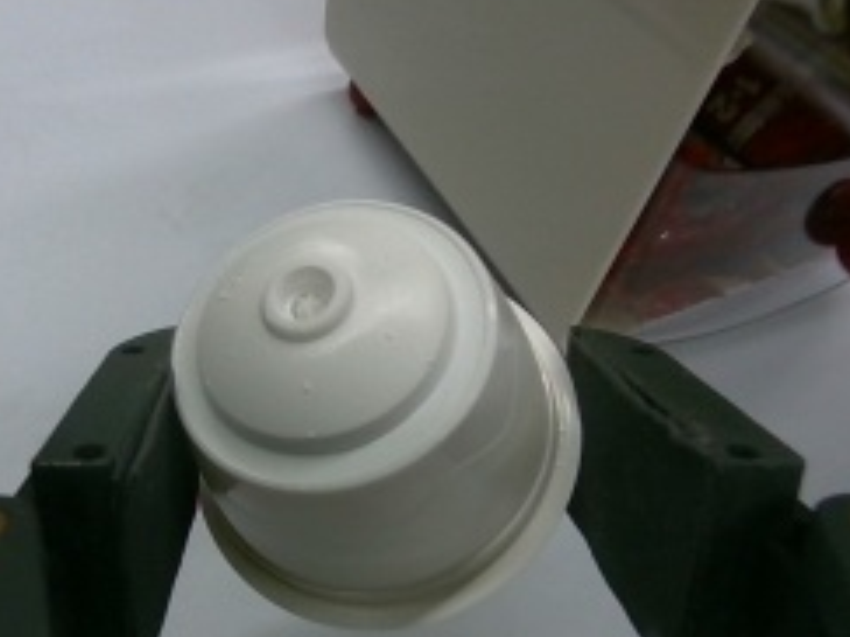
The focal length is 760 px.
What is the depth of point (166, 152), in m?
0.27
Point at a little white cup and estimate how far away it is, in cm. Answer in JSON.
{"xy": [376, 397], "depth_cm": 7.4}
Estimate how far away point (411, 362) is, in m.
0.07
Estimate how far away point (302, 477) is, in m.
0.08
